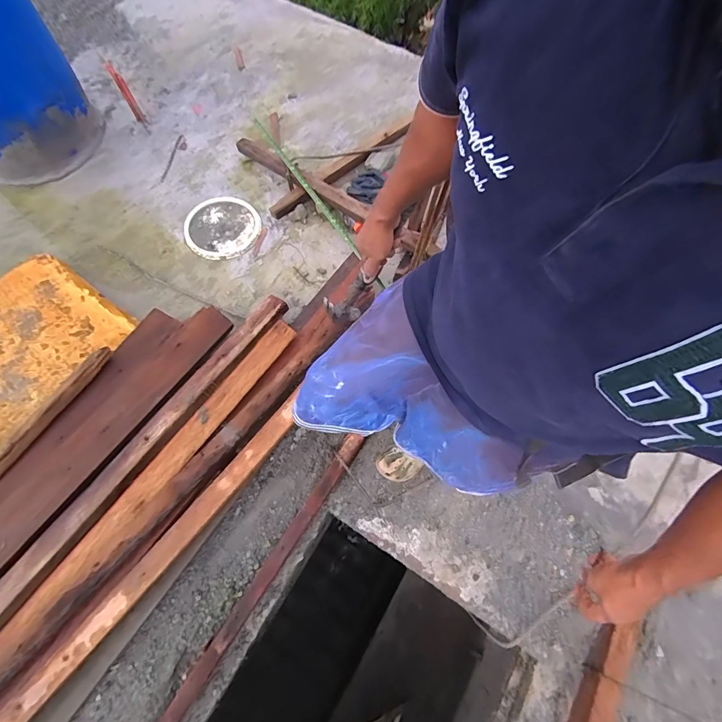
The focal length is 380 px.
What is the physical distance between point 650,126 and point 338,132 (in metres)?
1.969

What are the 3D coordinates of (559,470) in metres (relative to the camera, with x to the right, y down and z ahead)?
(0.321, 0.177, 0.609)

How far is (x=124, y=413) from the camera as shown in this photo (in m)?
1.138

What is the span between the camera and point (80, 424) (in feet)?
3.763

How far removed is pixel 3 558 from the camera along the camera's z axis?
0.988 metres

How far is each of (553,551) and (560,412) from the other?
1.055 m

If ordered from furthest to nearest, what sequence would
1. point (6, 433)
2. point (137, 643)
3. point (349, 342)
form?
1. point (6, 433)
2. point (137, 643)
3. point (349, 342)

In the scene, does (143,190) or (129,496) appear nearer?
(129,496)

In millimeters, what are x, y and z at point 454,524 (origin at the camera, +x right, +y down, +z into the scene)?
(292, 509, 1174)

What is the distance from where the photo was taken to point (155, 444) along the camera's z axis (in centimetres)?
112.2

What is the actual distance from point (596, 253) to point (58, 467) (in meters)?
1.368

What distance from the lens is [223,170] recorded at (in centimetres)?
170.6

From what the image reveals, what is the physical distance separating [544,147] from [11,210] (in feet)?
6.855

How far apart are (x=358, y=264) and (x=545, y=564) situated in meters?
1.144

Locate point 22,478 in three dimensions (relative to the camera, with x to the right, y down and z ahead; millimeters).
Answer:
(-948, 330, 1058)

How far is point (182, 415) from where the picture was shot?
1154 mm

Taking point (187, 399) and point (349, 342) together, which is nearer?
point (349, 342)

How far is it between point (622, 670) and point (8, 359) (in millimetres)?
2043

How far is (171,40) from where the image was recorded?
2093 millimetres

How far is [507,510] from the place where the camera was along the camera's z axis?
117.0cm

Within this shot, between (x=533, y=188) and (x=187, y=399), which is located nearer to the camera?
(x=533, y=188)

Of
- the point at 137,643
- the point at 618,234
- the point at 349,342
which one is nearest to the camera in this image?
the point at 618,234

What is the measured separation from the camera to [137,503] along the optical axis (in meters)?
1.020
